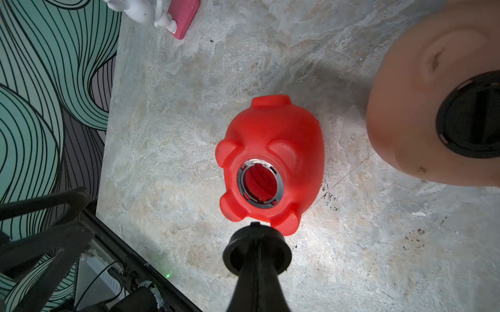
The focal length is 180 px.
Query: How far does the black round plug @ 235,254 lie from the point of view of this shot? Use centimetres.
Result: 9.1 centimeters.
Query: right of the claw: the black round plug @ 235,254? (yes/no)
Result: No.
